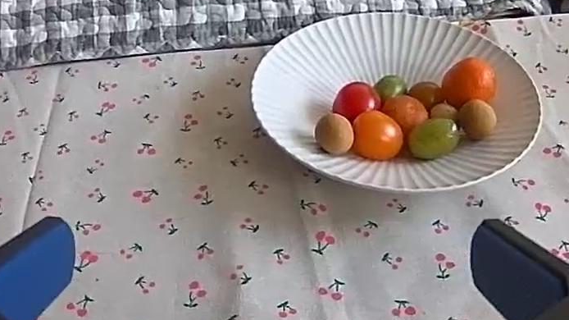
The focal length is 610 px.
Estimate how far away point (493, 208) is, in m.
0.394
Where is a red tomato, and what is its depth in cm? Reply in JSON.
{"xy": [360, 96], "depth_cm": 44.3}
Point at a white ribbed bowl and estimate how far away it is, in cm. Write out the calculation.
Location: (301, 74)
Opposite edges: (252, 102), (540, 102)
Apparent size = 540 − 252 = 288 px
True size ≈ 21.5 cm
Depth = focal length × true size ÷ apparent size = 610 × 21.5 ÷ 288 = 45.5 cm
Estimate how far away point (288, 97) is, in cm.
46.2
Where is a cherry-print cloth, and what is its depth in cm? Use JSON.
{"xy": [223, 267], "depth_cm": 36.6}
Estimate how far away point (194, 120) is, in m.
0.484
